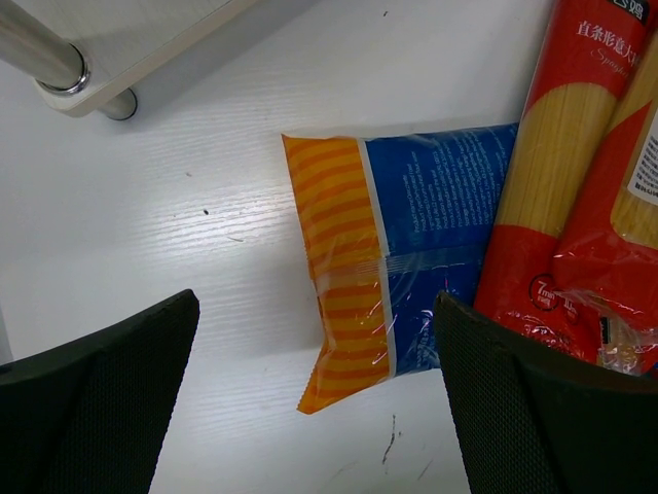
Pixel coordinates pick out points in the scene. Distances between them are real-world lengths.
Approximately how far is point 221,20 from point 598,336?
288 millimetres

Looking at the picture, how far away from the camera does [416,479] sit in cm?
31.9

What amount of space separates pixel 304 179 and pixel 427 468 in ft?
0.805

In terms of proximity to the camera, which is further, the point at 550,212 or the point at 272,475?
the point at 272,475

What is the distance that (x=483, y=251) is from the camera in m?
0.243

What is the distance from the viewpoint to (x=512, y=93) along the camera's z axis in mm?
303

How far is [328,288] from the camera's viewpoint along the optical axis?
9.87 inches

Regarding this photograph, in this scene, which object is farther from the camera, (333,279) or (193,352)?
(193,352)

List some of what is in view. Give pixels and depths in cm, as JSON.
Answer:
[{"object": "red-orange box", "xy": [564, 184], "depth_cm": 23.7}, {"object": "shelf leg", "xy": [45, 57], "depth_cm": 19.4}]

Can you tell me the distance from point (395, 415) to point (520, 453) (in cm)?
25.2

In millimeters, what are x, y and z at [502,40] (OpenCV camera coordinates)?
(130, -157, 299)

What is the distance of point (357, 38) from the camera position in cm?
29.3

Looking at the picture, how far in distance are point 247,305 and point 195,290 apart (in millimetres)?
39

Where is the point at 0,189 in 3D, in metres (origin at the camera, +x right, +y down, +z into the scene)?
(-0.235, -0.044, 0.286)

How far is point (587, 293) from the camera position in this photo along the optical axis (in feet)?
0.687

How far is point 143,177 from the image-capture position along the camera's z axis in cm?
29.1

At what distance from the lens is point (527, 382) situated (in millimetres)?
76

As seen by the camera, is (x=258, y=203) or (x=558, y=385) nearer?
(x=558, y=385)
